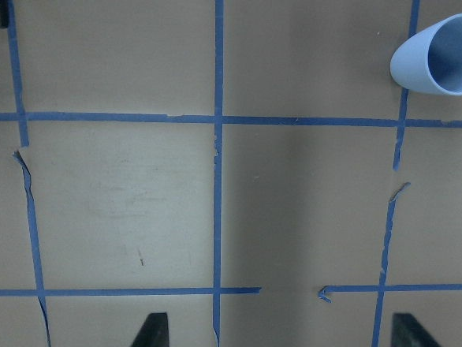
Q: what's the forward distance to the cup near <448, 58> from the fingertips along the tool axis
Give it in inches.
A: About 11.8 in.
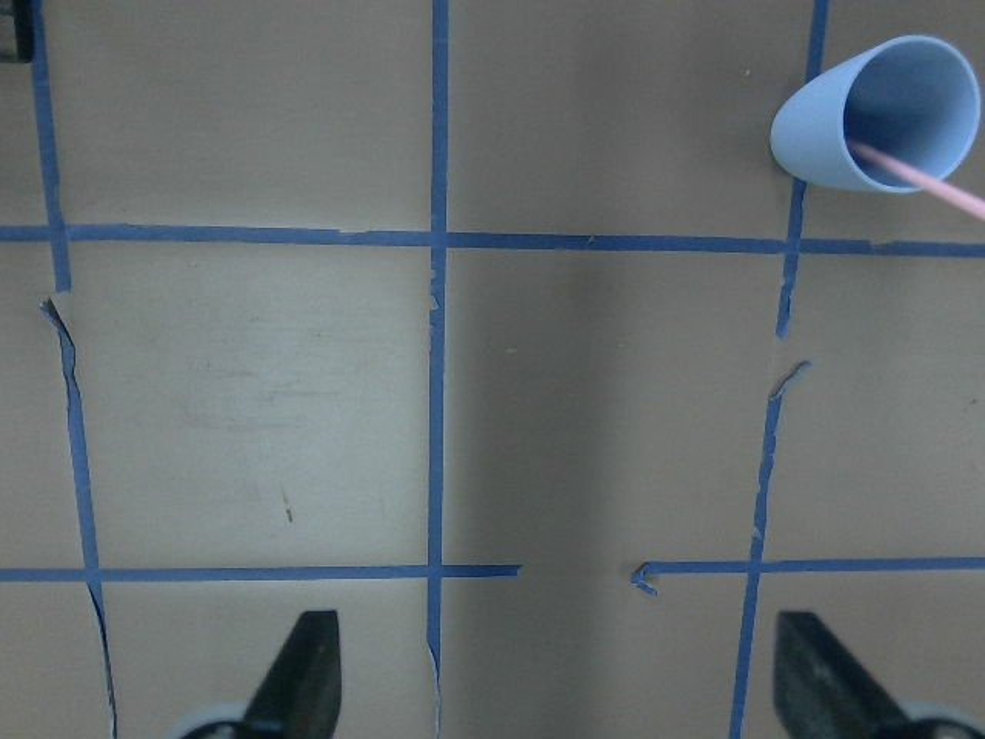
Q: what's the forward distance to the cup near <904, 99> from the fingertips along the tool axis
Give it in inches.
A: About 11.1 in.
